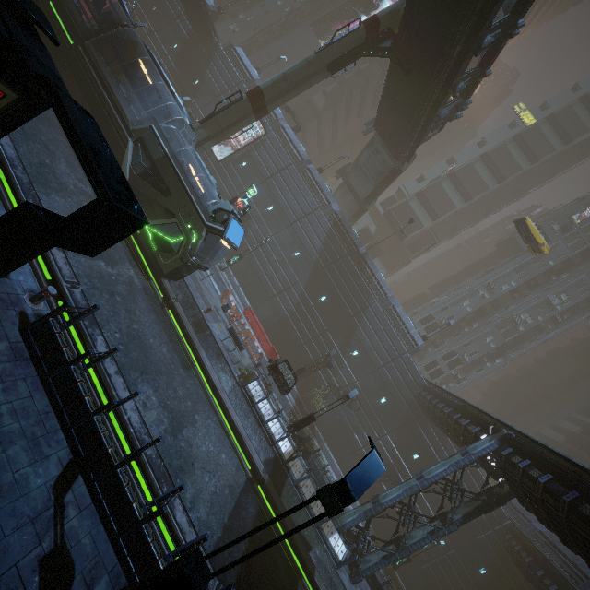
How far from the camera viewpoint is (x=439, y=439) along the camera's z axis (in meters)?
29.4

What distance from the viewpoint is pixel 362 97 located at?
5153 cm

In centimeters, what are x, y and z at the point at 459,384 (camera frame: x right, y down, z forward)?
(2465, 1346, 4419)

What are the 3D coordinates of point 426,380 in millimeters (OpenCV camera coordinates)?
(13345, 8663, 29969)

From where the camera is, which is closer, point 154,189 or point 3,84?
point 3,84

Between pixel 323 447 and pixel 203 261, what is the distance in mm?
21606

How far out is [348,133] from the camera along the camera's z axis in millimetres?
64750

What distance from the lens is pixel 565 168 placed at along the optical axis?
49344 mm

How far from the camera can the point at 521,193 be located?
49.9 metres

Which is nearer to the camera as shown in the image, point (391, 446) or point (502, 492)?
point (502, 492)

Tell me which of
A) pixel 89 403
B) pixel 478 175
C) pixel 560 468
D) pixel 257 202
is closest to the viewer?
pixel 89 403

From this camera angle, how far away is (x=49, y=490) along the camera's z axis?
546 cm

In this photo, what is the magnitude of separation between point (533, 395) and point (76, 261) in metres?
69.0

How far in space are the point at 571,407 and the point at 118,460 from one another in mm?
68795

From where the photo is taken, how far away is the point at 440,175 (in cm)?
4750

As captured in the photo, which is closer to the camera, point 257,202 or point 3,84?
point 3,84

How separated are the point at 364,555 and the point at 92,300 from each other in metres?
20.5

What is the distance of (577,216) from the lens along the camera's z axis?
44719mm

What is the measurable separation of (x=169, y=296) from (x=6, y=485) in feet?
37.3

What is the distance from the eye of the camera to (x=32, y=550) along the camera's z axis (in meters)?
4.80

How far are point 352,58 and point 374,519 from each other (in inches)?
1574

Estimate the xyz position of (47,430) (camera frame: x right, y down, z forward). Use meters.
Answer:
(-5.03, 2.76, 5.99)

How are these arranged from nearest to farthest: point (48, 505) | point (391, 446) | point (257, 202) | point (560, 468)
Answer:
point (48, 505) < point (560, 468) < point (391, 446) < point (257, 202)
